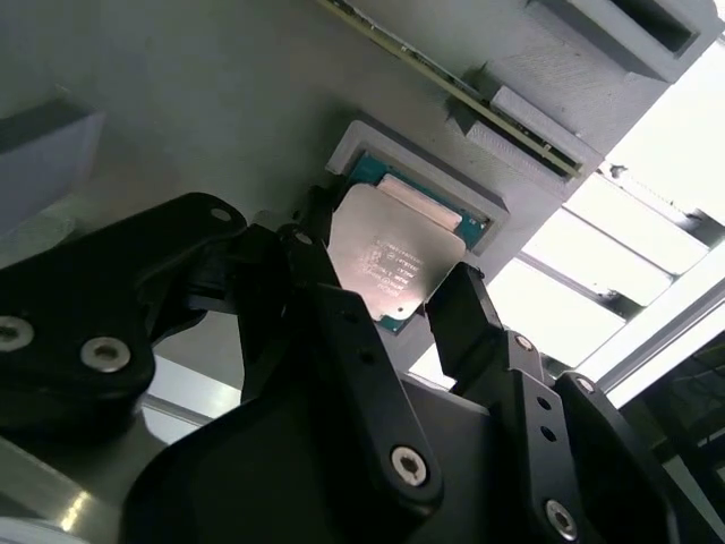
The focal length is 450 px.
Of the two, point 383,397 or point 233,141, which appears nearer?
point 383,397

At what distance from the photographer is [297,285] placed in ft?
0.305

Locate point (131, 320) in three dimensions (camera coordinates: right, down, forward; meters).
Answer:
(-0.035, 0.008, 0.068)

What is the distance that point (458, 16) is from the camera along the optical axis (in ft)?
0.399

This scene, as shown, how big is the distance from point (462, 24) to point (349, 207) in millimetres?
60

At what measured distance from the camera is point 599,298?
18.0 cm

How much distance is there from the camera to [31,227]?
6.42 inches

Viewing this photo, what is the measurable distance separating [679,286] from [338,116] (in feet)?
0.479

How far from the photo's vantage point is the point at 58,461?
0.179 ft

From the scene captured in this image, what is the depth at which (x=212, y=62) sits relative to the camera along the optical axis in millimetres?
131

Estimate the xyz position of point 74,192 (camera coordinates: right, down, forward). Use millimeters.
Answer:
(-98, -27, 152)

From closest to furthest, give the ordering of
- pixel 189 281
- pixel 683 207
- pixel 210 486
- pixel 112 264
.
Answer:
1. pixel 210 486
2. pixel 112 264
3. pixel 189 281
4. pixel 683 207

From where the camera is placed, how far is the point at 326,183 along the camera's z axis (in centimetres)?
14.9

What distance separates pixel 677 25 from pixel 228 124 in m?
0.121

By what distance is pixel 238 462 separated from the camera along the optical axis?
0.060 m

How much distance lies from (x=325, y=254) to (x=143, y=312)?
4.4cm

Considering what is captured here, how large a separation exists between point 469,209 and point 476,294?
0.027 metres

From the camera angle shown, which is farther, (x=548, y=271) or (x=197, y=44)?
(x=548, y=271)

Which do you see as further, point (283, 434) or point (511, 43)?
point (511, 43)

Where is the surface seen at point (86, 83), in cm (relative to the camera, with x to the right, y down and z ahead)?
(-8.3, -5.7, 13.5)

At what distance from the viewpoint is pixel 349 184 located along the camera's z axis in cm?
13.4

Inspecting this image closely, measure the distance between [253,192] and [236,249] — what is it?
0.175ft

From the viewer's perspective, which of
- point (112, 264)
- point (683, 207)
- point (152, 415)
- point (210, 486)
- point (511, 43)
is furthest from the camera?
point (152, 415)
